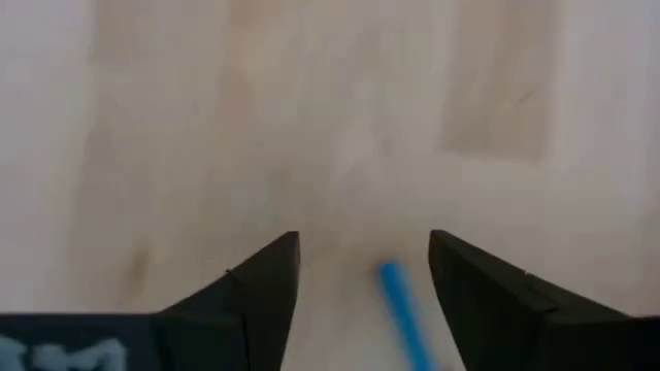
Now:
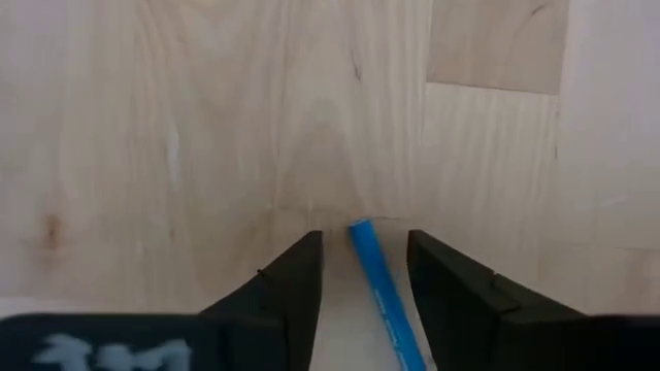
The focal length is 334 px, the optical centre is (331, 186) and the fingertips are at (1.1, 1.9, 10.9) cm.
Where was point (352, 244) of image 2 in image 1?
[379, 283]
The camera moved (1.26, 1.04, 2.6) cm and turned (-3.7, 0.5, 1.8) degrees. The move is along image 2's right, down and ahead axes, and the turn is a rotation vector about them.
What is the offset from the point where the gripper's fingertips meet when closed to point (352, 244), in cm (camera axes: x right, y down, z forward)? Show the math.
Match in image 1: (379, 283)
Lens distortion: small
Corrected for the turn = (379, 283) rotated by (3.7, -0.5, -1.8) degrees = (378, 258)
Disparity in x = 378 - 352 = 26 px
Pixels from centre = 378 - 331 = 47 px
Depth = (focal length · move right - pixels from centre · move ahead) / disparity = (334 · 1.26 - 47 · 2.6) / 26 = (420.84 - 122.2) / 26 = 298.64 / 26 = 11.5 cm
Right of the camera = (x - centre x) · depth / focal length = (352 - 331) · 11.5 / 334 = 0.7 cm
Down from the camera = (y - centre y) · depth / focal length = (244 - 186) · 11.5 / 334 = 2.0 cm
Offset = (right, down, depth) - fingertips = (0.7, 2.0, 11.5) - (1.1, 1.9, 10.9) = (-0.4, 0.1, 0.6) cm
Would closing now pinch that exact spot? maybe
